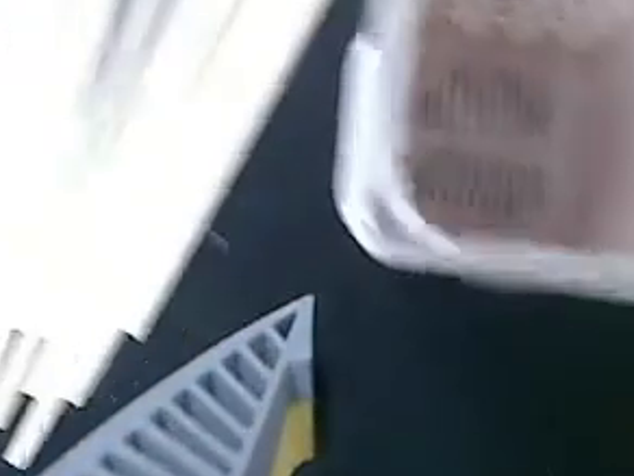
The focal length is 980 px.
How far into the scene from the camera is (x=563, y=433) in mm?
318

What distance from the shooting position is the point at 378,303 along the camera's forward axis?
31.6 cm

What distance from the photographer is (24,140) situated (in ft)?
1.020

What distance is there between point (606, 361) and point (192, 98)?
0.158m

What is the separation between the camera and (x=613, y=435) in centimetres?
31.8

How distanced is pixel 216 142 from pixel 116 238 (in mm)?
43

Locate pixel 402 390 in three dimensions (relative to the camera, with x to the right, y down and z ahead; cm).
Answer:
(2.7, 4.8, 31.6)

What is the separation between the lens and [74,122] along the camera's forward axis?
12.26 inches

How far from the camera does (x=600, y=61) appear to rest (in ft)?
0.886

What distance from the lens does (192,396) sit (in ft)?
0.372

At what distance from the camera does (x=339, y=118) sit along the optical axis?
0.316m

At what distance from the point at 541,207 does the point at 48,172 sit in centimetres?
15.4

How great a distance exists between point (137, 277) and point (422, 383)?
0.314 feet

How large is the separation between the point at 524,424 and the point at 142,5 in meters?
0.181

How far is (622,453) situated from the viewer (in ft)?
1.045

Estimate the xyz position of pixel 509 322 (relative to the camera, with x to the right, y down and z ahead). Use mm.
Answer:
(62, 27, 318)

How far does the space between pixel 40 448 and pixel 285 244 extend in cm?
9.7

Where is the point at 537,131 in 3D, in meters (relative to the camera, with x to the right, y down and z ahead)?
(0.070, -0.034, 0.307)
